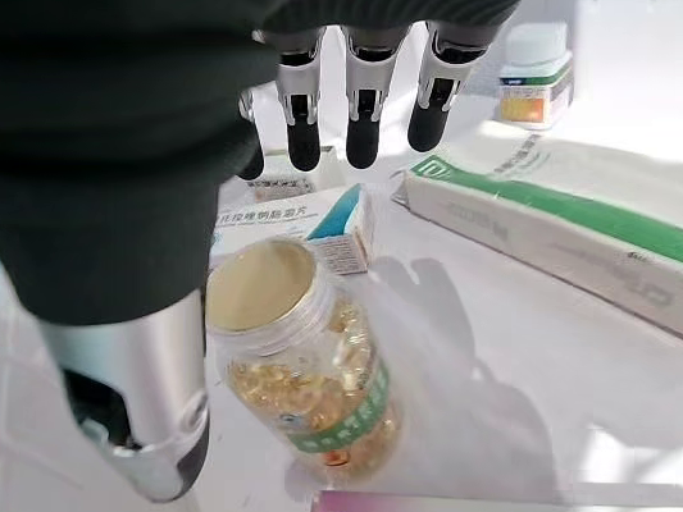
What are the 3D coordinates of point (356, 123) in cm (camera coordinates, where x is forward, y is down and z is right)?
(14.8, -5.0, 0.6)

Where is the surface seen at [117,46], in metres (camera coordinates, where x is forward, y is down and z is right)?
(0.041, -0.022, -0.024)

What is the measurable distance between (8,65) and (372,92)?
11.1 cm

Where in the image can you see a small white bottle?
(538,77)

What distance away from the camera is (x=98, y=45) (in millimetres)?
40

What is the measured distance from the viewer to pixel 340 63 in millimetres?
362

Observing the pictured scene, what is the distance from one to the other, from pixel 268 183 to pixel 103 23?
11.03 inches

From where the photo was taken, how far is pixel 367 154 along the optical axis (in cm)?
16.2

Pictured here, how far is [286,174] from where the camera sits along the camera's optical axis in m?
0.31

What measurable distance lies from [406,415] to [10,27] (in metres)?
0.18

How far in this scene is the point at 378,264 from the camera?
0.25m

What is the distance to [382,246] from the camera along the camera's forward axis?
0.26 meters

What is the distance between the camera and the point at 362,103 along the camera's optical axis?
139 millimetres

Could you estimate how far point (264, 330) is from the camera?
11.9 cm
